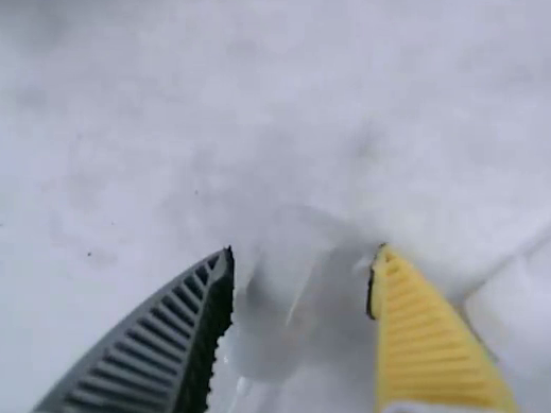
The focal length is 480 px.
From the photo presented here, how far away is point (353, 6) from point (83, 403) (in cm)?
9.4

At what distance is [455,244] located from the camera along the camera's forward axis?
12.2 cm

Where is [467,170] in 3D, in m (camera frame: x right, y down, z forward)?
(0.045, -0.009, 0.113)

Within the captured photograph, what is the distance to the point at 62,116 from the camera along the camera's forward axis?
13.1 cm

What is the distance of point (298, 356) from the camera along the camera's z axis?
14.8cm

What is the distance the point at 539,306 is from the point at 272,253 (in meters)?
0.07

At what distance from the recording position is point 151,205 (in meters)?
0.14

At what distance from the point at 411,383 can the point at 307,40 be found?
0.07 metres

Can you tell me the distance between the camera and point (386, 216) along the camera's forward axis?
12.3 centimetres

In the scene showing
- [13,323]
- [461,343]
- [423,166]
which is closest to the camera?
[461,343]

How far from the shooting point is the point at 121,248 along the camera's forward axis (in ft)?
0.48

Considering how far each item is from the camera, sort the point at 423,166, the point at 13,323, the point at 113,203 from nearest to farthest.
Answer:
the point at 423,166 < the point at 113,203 < the point at 13,323

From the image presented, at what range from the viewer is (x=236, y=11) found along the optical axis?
109mm

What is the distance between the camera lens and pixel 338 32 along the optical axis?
10.6 cm

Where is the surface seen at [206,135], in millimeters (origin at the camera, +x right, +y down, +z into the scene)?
(-18, -19, 125)

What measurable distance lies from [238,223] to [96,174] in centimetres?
4.3

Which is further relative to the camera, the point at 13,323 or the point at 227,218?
the point at 13,323

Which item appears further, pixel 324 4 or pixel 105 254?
pixel 105 254

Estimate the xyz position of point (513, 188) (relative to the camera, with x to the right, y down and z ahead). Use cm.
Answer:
(5.6, -0.4, 11.3)

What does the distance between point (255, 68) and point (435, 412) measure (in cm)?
8.1

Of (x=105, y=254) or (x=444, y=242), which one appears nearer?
(x=444, y=242)

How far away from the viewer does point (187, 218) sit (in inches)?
5.39

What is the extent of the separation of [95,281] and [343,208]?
0.279 feet
